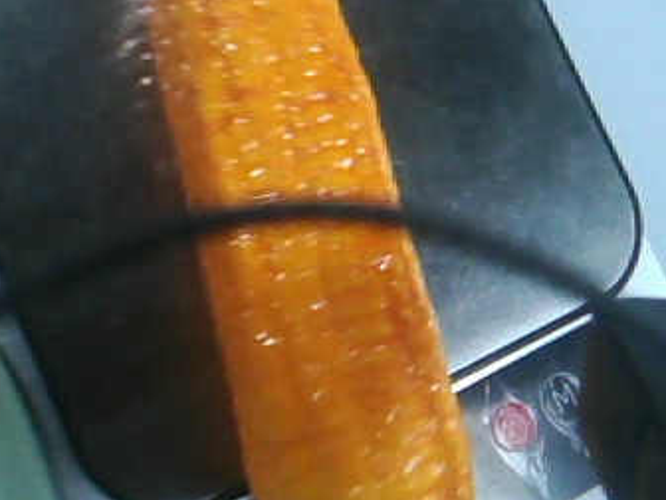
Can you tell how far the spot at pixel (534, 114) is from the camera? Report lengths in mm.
222 mm

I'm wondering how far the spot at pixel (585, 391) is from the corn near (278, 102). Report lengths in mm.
81 mm

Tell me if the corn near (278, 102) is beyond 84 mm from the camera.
yes

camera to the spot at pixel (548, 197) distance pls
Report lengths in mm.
222 mm

